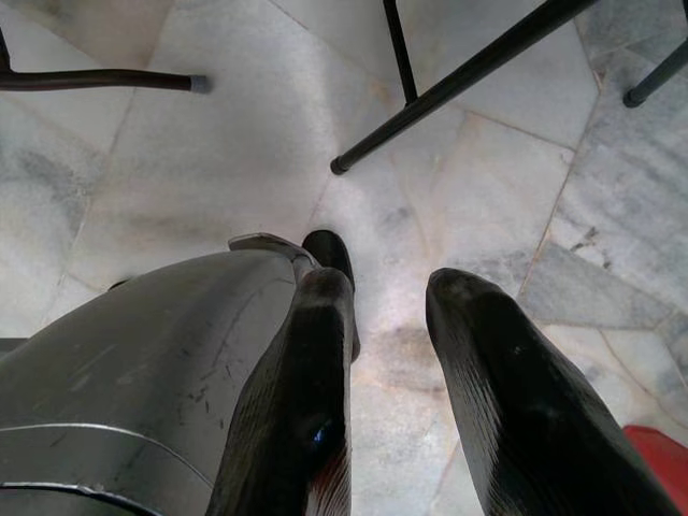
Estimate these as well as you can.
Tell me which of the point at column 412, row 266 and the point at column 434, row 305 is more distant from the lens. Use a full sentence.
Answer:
Seen from the camera, of the point at column 412, row 266 and the point at column 434, row 305 the further one is the point at column 412, row 266.
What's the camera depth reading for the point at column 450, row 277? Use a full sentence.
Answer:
The image puts the point at column 450, row 277 at a depth of 0.090 m.
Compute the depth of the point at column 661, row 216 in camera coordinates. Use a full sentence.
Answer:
In this image, the depth of the point at column 661, row 216 is roughly 0.637 m.
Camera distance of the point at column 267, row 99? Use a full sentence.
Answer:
The camera's distance to the point at column 267, row 99 comes out to 0.652 m.
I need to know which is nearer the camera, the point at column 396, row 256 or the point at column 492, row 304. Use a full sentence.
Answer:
Of the point at column 396, row 256 and the point at column 492, row 304, nearest the camera position is the point at column 492, row 304.
